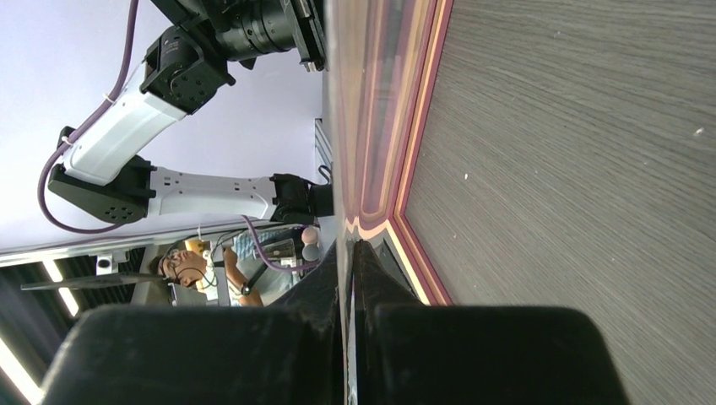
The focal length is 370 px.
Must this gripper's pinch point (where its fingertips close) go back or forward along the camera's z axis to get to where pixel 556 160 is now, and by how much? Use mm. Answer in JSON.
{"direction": "forward", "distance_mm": 70}

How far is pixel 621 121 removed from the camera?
0.586 feet

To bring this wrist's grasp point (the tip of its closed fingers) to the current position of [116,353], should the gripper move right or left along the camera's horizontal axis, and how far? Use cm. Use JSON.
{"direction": "left", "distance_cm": 1.8}

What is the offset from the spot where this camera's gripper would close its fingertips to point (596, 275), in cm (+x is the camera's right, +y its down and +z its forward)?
(13.6, 2.3, 5.4)

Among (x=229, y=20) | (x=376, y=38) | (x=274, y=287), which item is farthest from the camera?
(x=274, y=287)

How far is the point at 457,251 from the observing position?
346 mm

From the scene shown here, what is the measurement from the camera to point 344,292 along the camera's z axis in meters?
0.091

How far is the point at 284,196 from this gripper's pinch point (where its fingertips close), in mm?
520

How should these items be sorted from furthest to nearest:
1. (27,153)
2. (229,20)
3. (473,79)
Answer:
(27,153), (229,20), (473,79)

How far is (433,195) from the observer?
14.84 inches

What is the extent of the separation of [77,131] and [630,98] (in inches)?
22.12

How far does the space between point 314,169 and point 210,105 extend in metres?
0.313

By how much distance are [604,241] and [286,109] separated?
82.1 cm

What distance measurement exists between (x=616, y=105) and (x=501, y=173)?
98 millimetres

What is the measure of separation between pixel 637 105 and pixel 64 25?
914 mm

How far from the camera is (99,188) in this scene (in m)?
0.481

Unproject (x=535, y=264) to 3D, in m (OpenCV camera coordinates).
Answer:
(0.119, 0.041, 0.247)

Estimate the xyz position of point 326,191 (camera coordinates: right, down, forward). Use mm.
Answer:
(-64, -24, 694)

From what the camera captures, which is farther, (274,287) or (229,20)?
(274,287)

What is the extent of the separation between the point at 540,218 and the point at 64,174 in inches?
21.30

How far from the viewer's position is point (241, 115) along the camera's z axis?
887mm

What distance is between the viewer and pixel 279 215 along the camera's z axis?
0.648 m

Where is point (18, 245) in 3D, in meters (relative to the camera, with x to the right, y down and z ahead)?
(-0.836, 0.103, 0.886)

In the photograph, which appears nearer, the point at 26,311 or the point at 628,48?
the point at 628,48

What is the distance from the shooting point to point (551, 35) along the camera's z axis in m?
0.211

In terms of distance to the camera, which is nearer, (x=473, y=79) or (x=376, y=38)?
(x=473, y=79)

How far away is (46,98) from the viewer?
0.744 m
